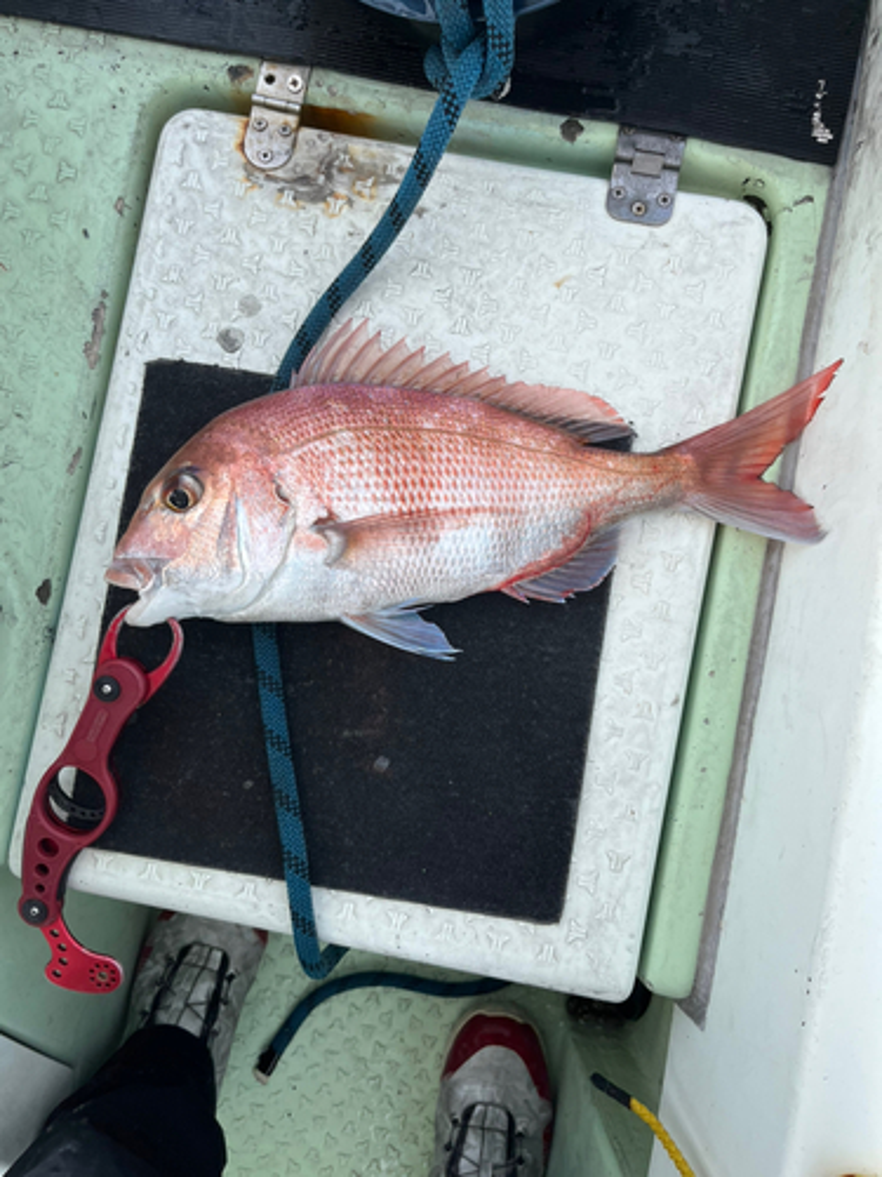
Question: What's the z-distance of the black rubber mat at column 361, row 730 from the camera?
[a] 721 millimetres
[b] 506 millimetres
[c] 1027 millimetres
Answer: a

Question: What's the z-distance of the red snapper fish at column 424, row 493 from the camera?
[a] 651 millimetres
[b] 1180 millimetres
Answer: a

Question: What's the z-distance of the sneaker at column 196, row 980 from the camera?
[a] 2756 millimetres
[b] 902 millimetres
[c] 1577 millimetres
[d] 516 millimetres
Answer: b

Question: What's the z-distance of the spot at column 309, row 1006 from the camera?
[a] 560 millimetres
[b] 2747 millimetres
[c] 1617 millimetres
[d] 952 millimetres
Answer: d

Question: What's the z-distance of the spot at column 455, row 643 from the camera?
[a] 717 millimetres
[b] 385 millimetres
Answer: a

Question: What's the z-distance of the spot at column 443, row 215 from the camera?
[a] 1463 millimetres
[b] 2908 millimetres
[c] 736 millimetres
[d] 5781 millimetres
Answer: c

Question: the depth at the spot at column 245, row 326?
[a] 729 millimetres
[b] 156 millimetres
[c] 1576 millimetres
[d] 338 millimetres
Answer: a

